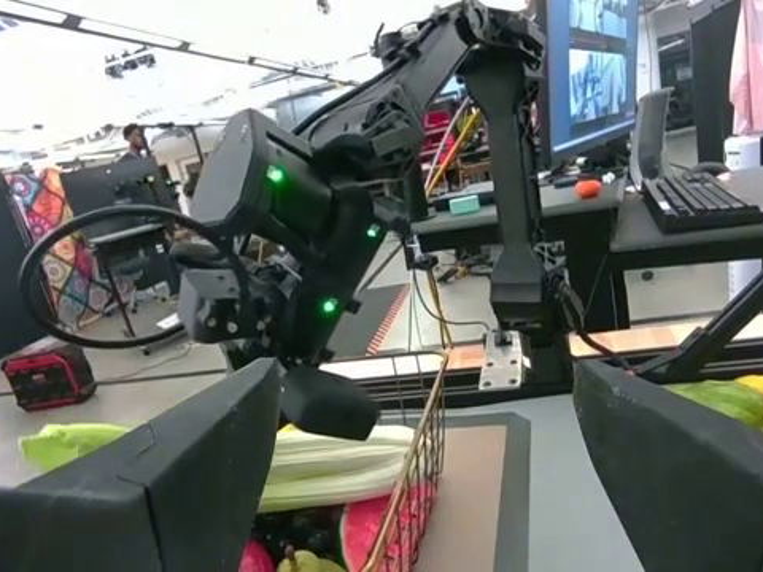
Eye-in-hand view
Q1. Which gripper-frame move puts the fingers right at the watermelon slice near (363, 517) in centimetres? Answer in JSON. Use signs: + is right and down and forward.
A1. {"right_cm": -2.7, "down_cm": 25.8, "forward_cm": 23.0}

